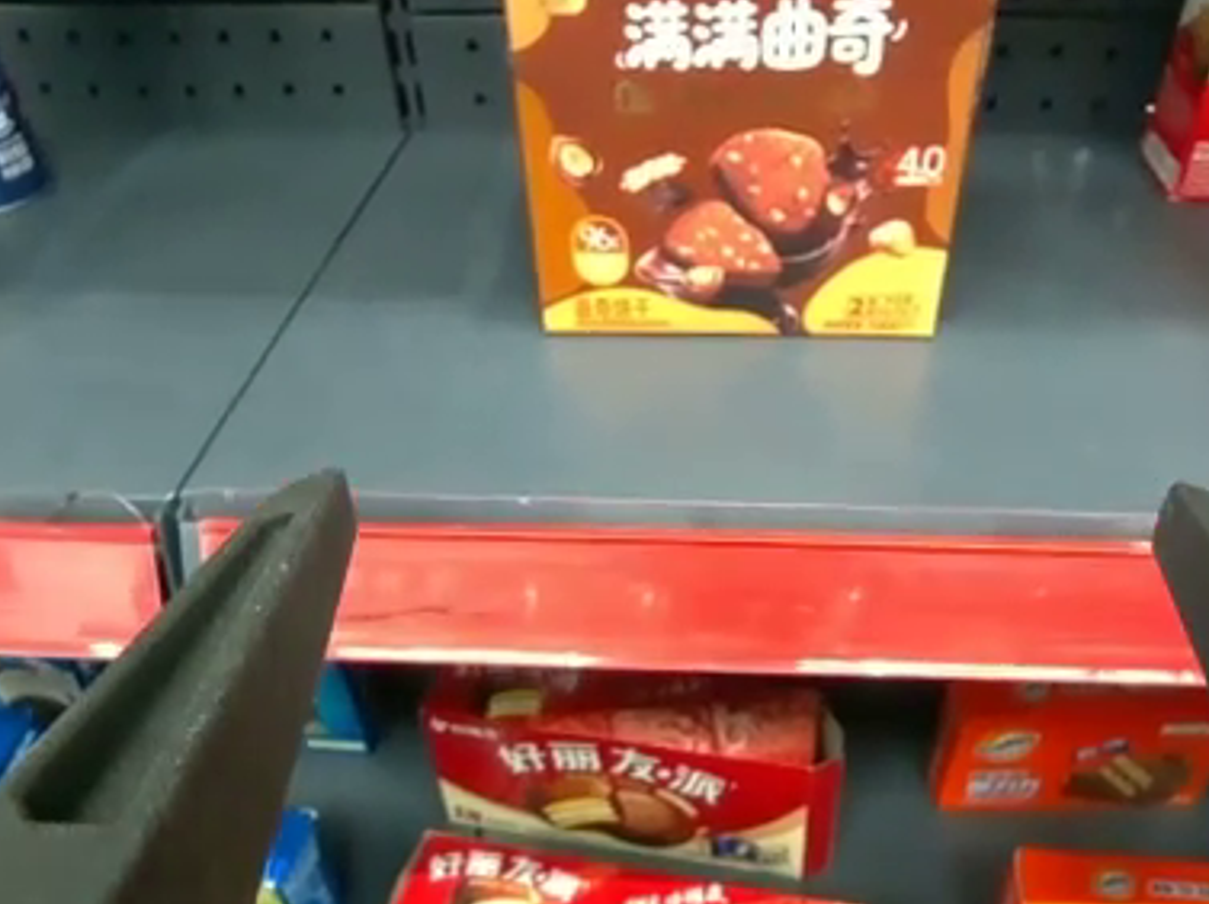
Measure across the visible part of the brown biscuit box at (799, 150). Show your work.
Real size: about 13.3 cm
Edge pixels: (524, 150), (966, 150)
Apparent size = 966 - 524 = 442 px
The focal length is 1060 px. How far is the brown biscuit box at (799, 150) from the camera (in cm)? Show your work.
Distance from the camera = focal length * real size / apparent size = 1060 * 13.3 / 442 = 31.9 cm
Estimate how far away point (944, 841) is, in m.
0.668
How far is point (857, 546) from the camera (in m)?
0.290
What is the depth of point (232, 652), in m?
0.092
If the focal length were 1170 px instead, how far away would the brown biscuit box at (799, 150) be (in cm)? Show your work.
Distance from the camera = focal length * real size / apparent size = 1170 * 13.3 / 442 = 35.2 cm
